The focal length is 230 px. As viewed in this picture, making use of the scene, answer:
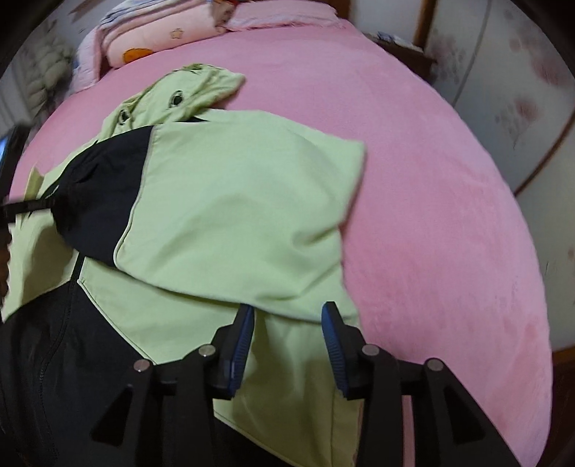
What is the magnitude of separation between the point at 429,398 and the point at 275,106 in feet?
1.147

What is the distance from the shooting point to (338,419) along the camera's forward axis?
102 millimetres

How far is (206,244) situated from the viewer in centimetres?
15.7

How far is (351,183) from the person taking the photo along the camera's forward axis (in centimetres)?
19.2

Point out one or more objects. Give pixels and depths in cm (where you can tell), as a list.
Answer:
- folded sleeve (232, 202): 16.8 cm
- wooden nightstand (407, 52)

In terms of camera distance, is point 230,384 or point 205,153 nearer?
point 230,384

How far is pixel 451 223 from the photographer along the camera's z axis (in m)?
0.188

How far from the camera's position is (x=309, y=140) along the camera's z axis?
9.31 inches

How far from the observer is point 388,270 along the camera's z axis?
16.2 centimetres

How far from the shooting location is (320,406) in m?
0.107

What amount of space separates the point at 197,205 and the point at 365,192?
0.152 metres

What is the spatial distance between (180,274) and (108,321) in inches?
3.69

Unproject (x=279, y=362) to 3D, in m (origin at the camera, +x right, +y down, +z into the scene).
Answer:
(-0.005, 0.081, 0.124)

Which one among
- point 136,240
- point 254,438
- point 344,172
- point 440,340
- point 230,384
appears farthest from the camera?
point 344,172

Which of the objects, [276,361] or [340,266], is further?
[340,266]

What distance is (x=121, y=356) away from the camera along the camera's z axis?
12.4 centimetres

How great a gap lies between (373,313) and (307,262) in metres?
0.062

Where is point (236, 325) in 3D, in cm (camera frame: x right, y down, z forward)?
(-2.3, 4.1, 9.3)
